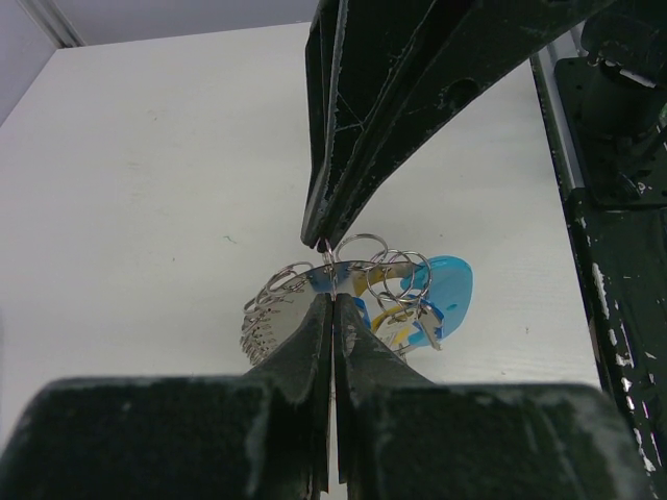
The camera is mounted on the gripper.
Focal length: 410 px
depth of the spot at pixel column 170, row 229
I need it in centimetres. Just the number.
41.5

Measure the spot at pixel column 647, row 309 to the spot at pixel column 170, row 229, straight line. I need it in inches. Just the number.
16.7

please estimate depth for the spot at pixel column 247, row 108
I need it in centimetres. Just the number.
49.6

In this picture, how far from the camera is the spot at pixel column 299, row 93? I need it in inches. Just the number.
19.6

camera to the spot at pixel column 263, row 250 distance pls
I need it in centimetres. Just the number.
38.3

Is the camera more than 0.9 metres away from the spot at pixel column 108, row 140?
no

